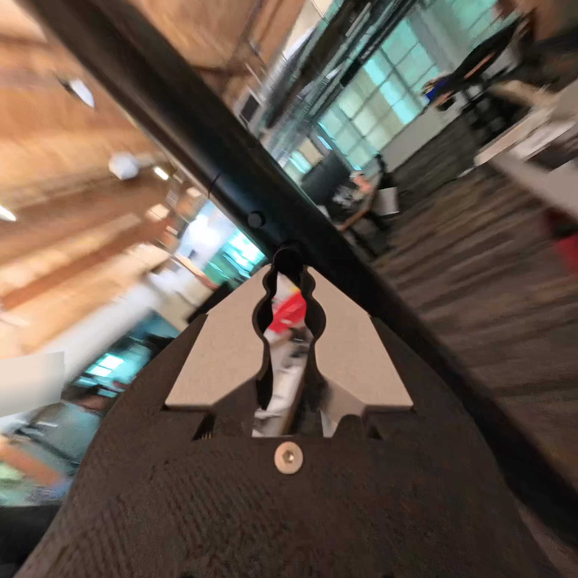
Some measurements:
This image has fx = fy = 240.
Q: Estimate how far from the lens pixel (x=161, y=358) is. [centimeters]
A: 7.5 centimeters
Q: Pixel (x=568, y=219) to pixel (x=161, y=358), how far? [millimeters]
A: 1801 millimeters
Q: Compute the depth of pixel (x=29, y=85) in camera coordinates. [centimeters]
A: 195.6 centimeters
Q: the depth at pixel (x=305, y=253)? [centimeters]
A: 15.0 centimeters
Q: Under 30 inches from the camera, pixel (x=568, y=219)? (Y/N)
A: N
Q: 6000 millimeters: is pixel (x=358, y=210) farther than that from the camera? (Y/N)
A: N
